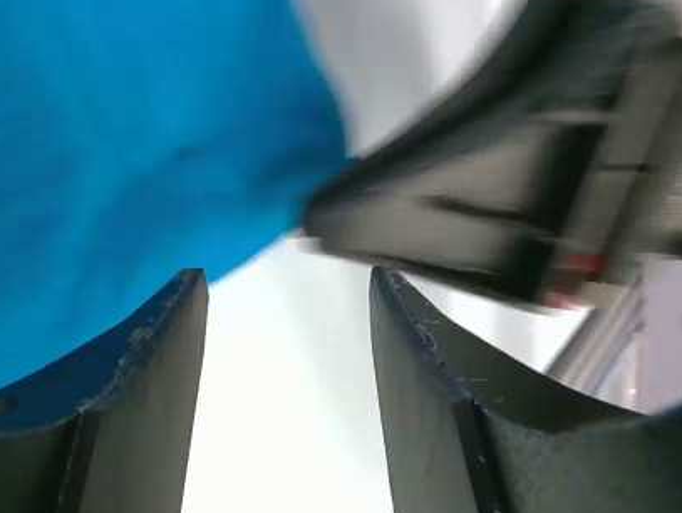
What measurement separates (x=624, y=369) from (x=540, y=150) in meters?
0.60

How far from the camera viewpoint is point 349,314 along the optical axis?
1.067ft

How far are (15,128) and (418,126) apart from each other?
0.384ft

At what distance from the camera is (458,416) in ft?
0.25

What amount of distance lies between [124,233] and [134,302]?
23mm

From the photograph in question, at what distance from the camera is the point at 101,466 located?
0.228ft

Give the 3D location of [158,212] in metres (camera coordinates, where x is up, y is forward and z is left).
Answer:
(0.015, 0.212, 0.061)

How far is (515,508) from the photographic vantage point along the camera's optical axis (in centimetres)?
6.0

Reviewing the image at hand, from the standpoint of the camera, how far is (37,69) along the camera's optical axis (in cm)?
17.0

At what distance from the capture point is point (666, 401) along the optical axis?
76.5 centimetres

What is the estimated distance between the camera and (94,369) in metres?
0.09

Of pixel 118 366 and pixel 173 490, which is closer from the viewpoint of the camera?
pixel 118 366

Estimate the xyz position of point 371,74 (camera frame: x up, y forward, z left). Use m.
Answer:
(0.086, 0.306, -0.014)

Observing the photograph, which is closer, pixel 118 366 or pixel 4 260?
pixel 118 366

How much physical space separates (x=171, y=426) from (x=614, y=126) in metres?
0.15

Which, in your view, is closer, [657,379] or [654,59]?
[654,59]

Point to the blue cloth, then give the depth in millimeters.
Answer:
(2, 84), 164 millimeters

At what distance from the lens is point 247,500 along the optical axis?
291 millimetres
